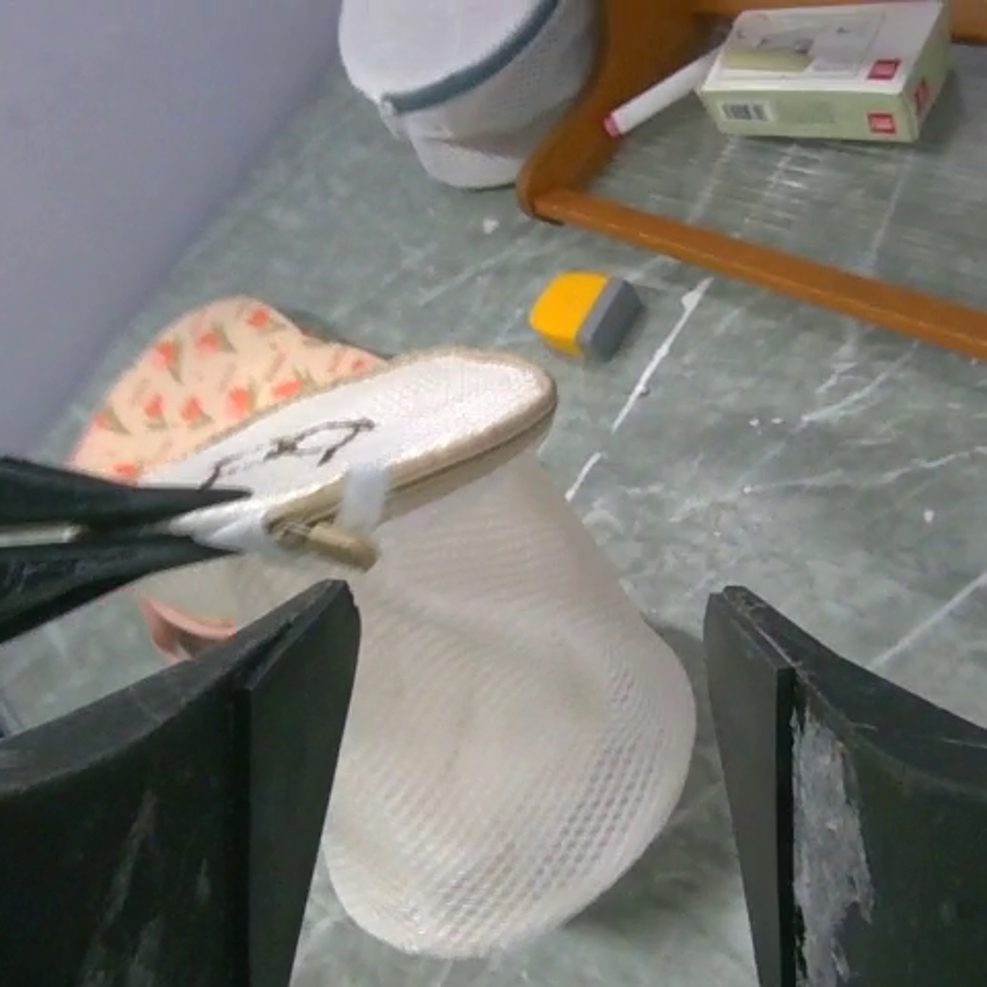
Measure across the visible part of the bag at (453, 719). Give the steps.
Real size ≈ 19.0 cm
Endpoints: (304, 395), (549, 927)
Size in the image = √((549 - 304)² + (927 - 395)²) = 586 px
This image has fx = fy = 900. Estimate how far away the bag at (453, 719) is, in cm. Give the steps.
Distance from the camera = focal length × real size / size in the image = 900 × 19.0 / 586 = 29.2 cm
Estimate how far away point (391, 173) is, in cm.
67.5
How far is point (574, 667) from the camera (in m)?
0.288
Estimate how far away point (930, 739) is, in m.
0.078
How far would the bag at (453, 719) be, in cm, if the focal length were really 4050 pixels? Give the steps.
Distance from the camera = focal length × real size / size in the image = 4050 × 19.0 / 586 = 131.3 cm
